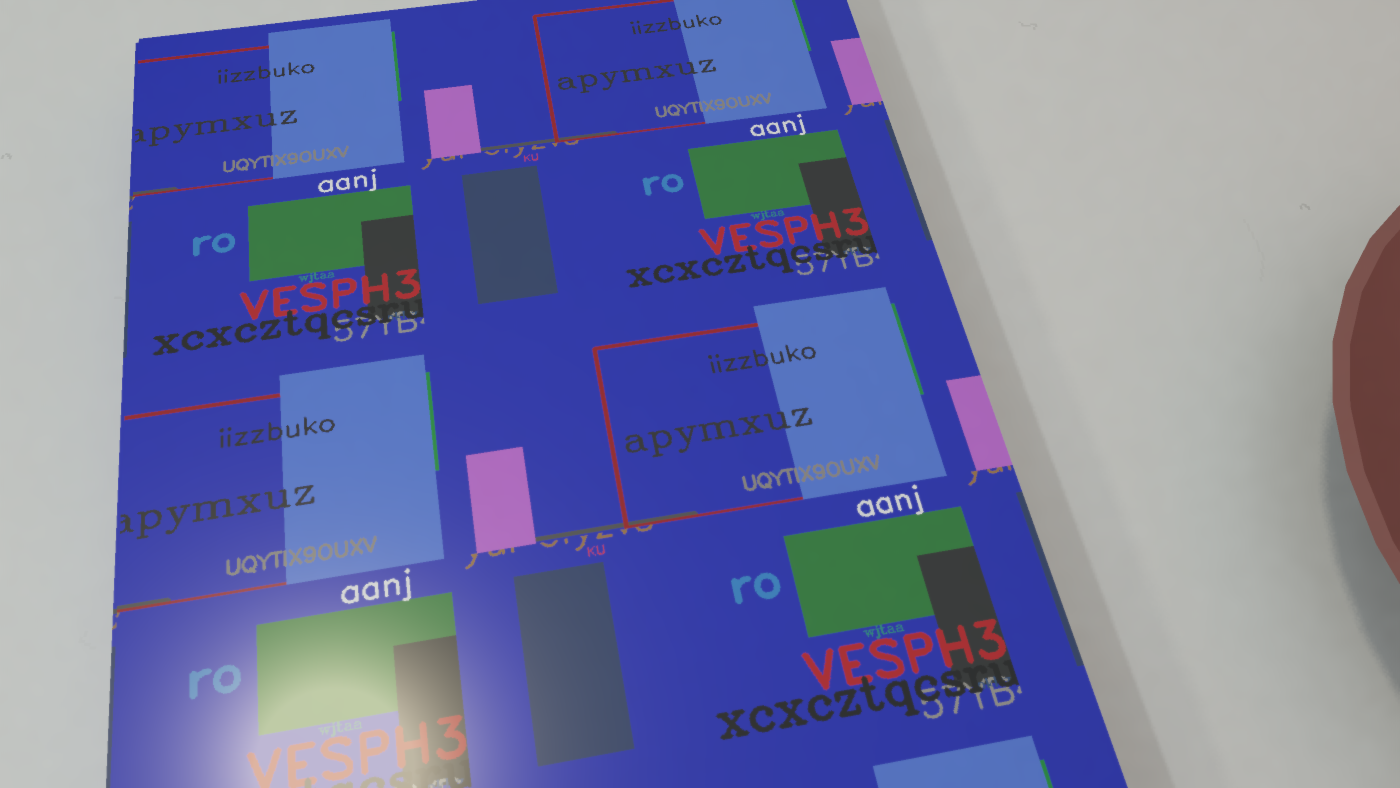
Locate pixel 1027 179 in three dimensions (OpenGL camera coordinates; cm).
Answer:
(7.1, 4.7, -27.9)

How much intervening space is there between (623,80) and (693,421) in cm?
8.3

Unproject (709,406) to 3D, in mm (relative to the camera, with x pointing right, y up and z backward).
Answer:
(2, -2, -229)

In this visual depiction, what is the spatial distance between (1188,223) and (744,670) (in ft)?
0.47

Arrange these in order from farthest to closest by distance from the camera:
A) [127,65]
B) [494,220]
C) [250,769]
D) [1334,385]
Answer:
[127,65]
[494,220]
[1334,385]
[250,769]

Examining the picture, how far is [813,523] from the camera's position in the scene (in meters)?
0.22

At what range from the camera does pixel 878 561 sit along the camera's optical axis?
0.21 m

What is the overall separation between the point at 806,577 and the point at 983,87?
13.7cm

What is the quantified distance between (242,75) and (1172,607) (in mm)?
210

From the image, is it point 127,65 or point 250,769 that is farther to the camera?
point 127,65

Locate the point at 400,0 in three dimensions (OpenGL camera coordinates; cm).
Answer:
(-7.1, 9.3, -30.2)

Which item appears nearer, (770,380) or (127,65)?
(770,380)

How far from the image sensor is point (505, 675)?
202mm

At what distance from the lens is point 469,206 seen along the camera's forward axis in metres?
0.25

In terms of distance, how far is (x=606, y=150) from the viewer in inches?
10.17

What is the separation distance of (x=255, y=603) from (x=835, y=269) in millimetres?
119

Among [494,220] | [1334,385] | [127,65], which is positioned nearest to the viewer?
[1334,385]

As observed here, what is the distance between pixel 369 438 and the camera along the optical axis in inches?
8.80

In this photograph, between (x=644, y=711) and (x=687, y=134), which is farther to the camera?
(x=687, y=134)

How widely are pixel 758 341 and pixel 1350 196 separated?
0.465 ft

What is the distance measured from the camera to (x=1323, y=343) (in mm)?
259

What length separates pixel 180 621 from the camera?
0.21 m

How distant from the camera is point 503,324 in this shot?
0.775 feet
